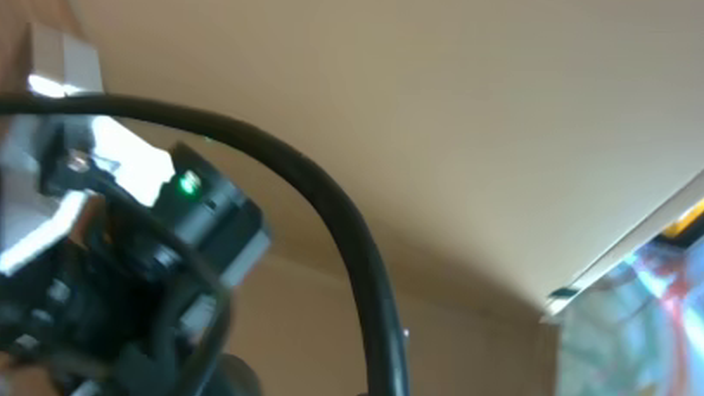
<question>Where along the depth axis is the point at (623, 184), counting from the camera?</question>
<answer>0.679 m</answer>
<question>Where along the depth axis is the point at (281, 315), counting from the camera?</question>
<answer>1.002 m</answer>
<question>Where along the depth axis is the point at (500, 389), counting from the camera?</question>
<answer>0.972 m</answer>
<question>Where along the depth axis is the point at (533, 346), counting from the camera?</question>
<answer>1.033 m</answer>
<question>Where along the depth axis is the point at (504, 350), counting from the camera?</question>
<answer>1.019 m</answer>
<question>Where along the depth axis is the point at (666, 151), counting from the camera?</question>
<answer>0.616 m</answer>
